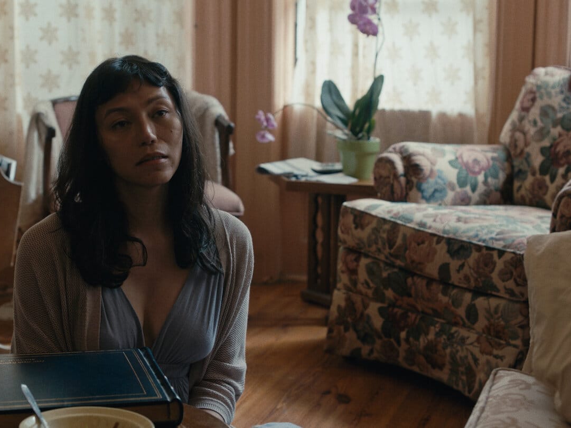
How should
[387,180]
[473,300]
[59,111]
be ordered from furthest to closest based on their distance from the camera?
[59,111] > [387,180] > [473,300]

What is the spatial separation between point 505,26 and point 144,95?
8.15 feet

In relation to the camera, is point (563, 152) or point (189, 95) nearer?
point (563, 152)

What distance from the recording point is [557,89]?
9.69ft

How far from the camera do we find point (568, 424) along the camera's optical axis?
47.7 inches

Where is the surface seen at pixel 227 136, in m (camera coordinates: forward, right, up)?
(3.28, -0.24, 0.33)

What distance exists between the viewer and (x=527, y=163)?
3000 millimetres

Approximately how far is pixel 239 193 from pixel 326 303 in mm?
818

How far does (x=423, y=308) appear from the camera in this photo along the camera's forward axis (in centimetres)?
248

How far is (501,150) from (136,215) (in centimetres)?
211

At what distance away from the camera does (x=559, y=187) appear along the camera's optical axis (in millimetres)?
2867

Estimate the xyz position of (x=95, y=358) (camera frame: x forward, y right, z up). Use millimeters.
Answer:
(918, -226, -172)

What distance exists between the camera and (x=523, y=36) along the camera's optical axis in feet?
11.0

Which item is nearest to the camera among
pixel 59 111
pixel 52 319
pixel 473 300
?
pixel 52 319

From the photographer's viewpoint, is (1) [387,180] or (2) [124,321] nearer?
(2) [124,321]

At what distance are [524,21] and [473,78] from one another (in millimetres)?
320

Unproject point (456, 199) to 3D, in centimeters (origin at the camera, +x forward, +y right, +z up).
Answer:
(290, 63, 5)

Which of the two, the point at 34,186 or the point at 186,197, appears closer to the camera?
the point at 186,197

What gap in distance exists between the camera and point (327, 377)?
8.55 ft

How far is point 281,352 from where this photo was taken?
2.85 m

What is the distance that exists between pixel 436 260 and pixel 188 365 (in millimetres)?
1305

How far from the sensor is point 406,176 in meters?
2.84

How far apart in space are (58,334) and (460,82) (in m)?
2.74
